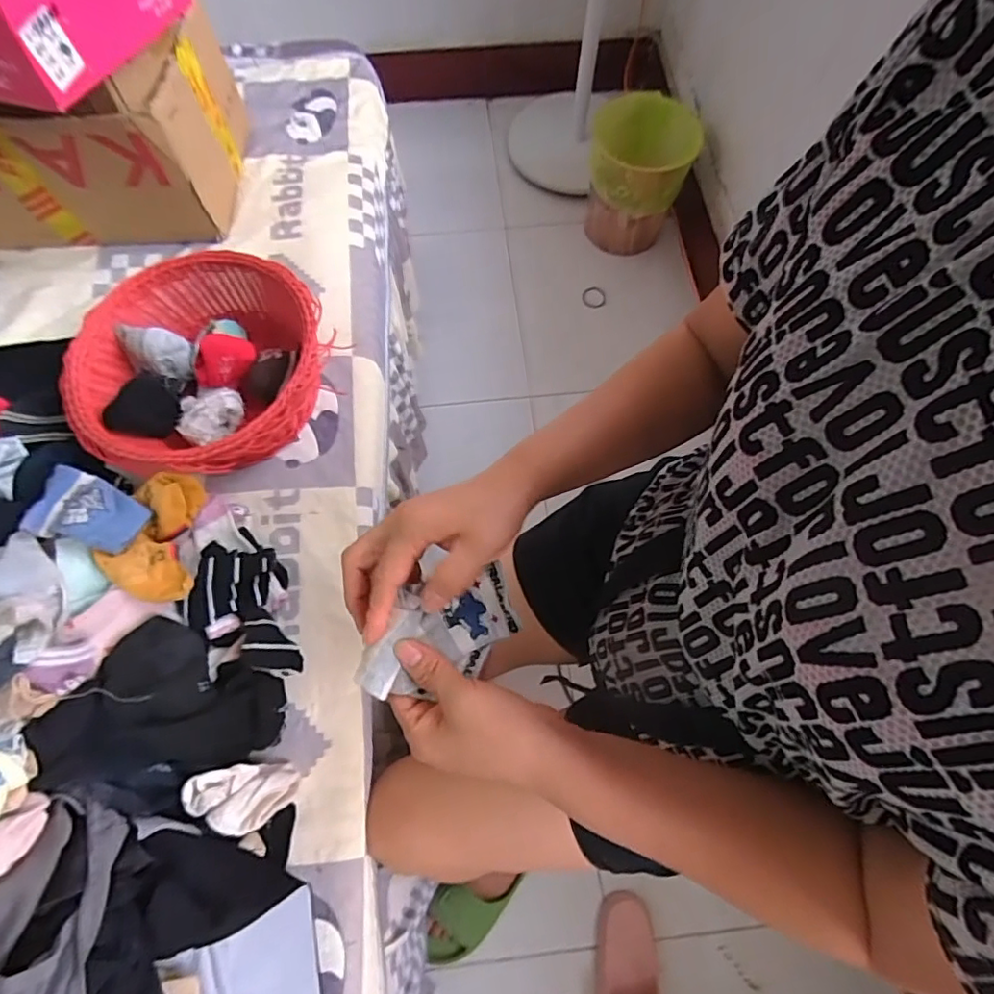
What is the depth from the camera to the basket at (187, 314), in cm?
65.7
